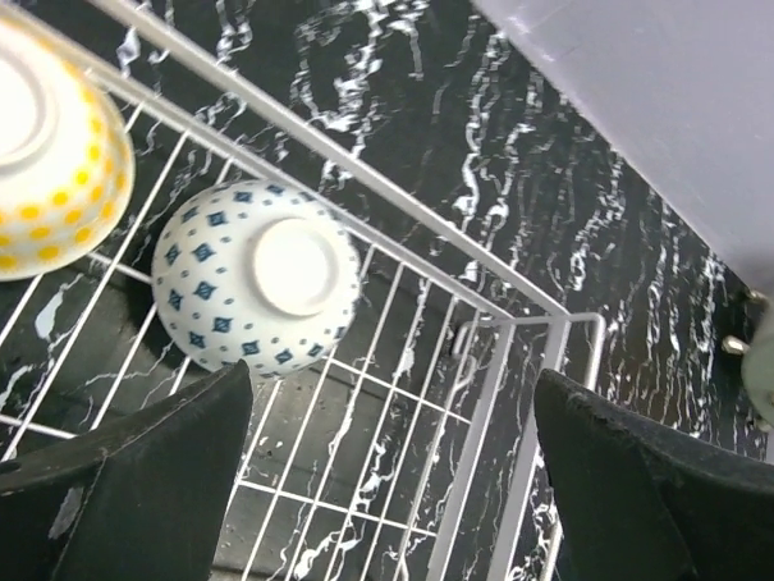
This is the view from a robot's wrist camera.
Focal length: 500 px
The arm's lateral step to align the jaws with the cream-yellow bowl at pixel [65, 167] is 0.134 metres left.
Relative to the gripper, the flowered bowl at pixel [256, 284] is on the left.
Looking down the gripper's axis, the fingertips are behind the cream-yellow bowl at pixel [65, 167] by 0.093 metres.
The flowered bowl at pixel [256, 284] has a depth from the camera of 0.234 metres.
